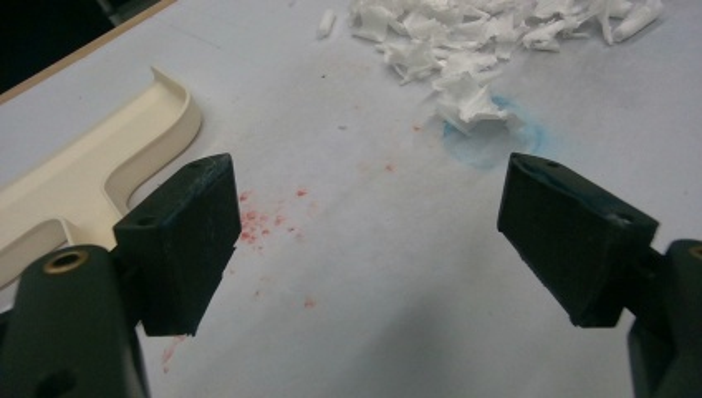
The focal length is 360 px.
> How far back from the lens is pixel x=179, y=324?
Somewhere near 7.6 cm.
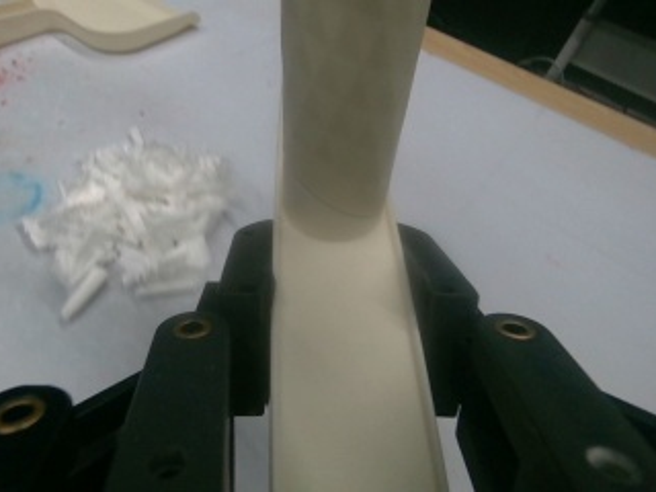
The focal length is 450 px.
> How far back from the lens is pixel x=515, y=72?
Somewhere near 50.4 cm.
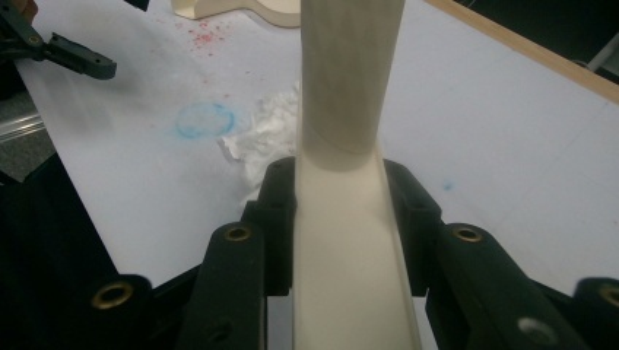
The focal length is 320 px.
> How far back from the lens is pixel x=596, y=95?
Somewhere near 36.8 cm.
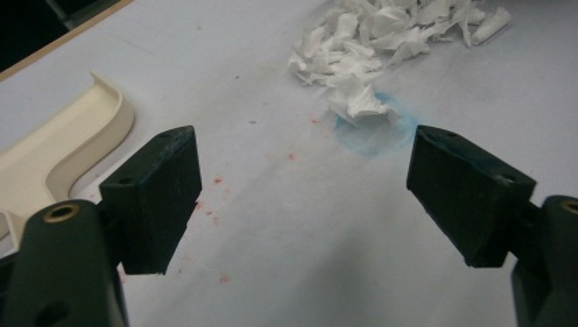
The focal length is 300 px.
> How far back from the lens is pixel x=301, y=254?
Somewhere near 13.9 cm.
